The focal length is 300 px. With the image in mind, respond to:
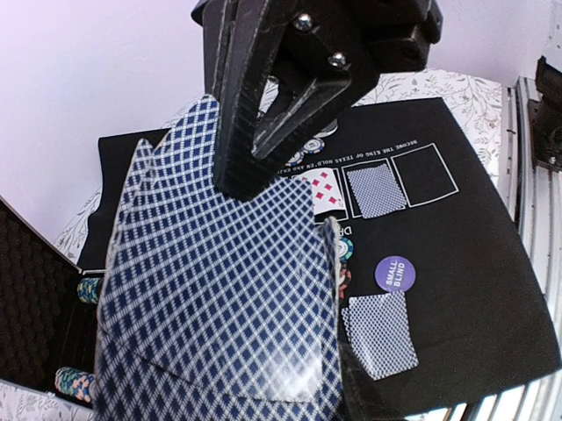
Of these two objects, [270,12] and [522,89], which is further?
[522,89]

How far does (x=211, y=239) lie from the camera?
76mm

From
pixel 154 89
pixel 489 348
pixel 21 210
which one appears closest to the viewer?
pixel 489 348

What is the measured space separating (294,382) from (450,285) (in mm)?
290

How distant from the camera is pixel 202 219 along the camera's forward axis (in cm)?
7.9

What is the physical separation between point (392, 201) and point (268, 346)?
1.132 ft

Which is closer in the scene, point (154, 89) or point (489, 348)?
point (489, 348)

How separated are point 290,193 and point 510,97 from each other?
2.175 ft

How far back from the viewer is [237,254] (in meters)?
0.076

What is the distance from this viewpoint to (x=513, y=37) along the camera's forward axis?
0.441 m

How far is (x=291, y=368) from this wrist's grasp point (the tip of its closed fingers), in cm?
3.5

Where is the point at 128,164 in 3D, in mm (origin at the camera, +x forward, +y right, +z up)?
(556, -307, 87)

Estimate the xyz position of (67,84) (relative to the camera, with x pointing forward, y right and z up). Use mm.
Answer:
(453, -415, 240)

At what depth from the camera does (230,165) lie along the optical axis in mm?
92

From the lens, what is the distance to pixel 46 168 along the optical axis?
1.546 ft

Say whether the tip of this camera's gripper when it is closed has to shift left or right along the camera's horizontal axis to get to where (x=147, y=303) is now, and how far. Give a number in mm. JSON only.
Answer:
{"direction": "left", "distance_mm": 28}

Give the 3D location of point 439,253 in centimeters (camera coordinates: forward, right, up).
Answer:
(30.8, 18.5, -5.4)

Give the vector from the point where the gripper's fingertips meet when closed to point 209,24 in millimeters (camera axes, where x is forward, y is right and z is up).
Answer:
(8, -28, 124)

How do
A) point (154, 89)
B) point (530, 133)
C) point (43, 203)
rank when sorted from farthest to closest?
point (154, 89) > point (43, 203) > point (530, 133)

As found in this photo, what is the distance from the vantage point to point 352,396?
0.062 meters

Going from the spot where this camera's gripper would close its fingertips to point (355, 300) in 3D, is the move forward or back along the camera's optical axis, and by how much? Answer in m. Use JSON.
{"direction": "forward", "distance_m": 0.210}

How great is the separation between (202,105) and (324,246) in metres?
0.060

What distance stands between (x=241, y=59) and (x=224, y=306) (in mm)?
71

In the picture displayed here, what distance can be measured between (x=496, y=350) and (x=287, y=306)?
0.286 metres

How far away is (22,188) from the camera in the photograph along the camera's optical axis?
435 millimetres

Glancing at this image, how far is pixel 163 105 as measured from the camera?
26.16 inches

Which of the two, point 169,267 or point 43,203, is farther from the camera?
point 43,203
